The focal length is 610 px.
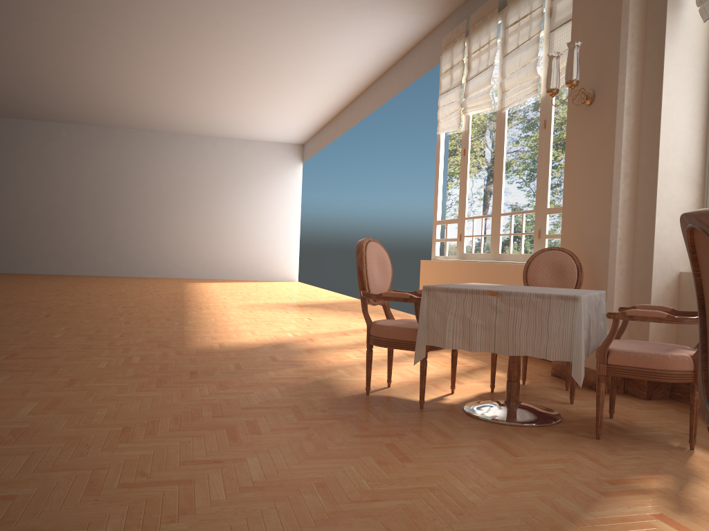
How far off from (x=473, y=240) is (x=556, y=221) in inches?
62.4

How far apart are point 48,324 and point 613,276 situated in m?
5.25

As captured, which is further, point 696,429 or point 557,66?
point 557,66

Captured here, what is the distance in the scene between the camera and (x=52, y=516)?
1.83m

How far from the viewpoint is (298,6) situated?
791cm

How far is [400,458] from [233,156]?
1579 centimetres

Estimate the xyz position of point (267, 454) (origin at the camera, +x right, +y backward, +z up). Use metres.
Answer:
(-0.35, -2.47, -0.73)

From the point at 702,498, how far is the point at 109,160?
1672 cm

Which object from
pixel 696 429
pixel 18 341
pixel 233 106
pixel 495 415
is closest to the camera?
pixel 696 429

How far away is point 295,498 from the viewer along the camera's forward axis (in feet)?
6.68

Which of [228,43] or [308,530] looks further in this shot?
[228,43]

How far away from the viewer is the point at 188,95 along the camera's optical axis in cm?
1267

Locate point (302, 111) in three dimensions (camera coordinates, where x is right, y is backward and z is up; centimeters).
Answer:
(-117, -1373, 361)

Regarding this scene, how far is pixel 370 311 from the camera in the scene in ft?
30.0

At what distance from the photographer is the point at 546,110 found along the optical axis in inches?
219

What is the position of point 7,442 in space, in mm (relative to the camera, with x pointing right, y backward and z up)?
(-1402, -2484, -688)

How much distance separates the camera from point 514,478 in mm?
2310

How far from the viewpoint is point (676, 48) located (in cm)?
374

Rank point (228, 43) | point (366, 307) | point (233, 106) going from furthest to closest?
1. point (233, 106)
2. point (228, 43)
3. point (366, 307)

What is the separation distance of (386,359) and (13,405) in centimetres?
267

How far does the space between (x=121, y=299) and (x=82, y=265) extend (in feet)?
25.6

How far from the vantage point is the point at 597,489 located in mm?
2232

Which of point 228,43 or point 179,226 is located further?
point 179,226
